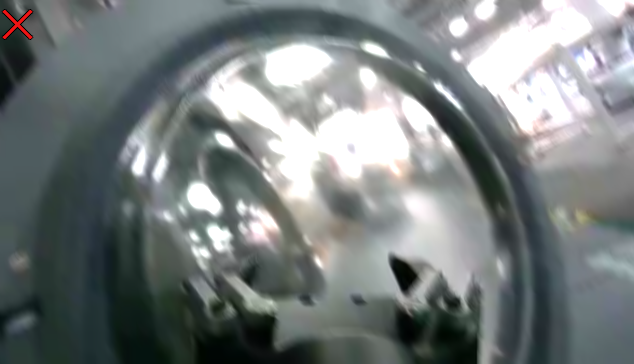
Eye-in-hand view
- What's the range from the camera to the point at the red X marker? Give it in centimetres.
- The point at the red X marker lies at roughly 41.3 cm from the camera.
